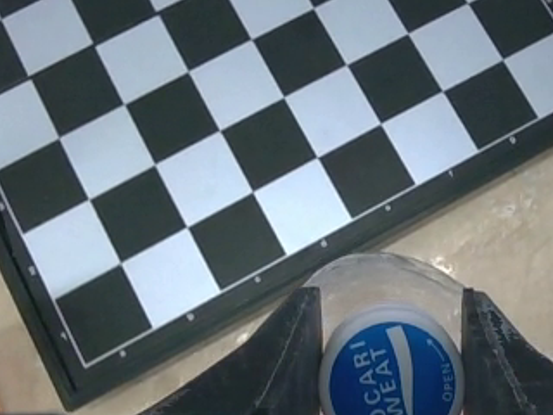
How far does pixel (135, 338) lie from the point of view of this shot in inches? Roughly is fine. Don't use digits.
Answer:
thirteen inches
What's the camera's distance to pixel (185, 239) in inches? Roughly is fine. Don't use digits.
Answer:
thirteen inches
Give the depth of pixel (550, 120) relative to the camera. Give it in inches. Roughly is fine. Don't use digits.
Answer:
thirteen inches
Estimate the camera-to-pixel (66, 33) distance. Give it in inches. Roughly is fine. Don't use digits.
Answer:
fifteen inches
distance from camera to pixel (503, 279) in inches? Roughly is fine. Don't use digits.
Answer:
thirteen inches
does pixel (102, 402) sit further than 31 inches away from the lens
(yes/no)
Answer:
no
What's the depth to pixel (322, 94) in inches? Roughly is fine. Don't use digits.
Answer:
fourteen inches
